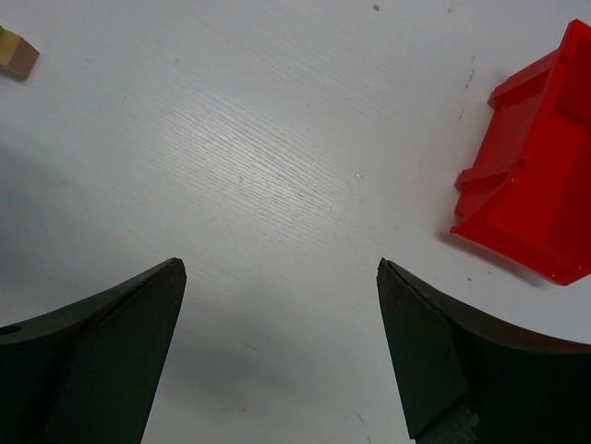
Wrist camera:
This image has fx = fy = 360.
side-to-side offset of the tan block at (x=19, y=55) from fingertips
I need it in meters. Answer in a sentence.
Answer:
The left-right offset of the tan block at (x=19, y=55) with respect to the end effector is 0.204 m to the left.
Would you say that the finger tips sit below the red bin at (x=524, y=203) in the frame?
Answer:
Yes.
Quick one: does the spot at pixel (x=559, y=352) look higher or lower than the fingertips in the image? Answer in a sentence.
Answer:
The spot at pixel (x=559, y=352) is lower in the image.
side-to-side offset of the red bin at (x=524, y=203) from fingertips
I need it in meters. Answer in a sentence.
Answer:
The left-right offset of the red bin at (x=524, y=203) with respect to the end effector is 0.225 m to the right.
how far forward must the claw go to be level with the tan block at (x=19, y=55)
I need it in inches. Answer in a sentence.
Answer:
For the fingertips to be even with the tan block at (x=19, y=55), the arm must advance 7.4 in.
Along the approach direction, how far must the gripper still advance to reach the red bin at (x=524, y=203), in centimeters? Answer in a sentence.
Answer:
The axial distance from the jaws to the red bin at (x=524, y=203) is 15.6 cm.
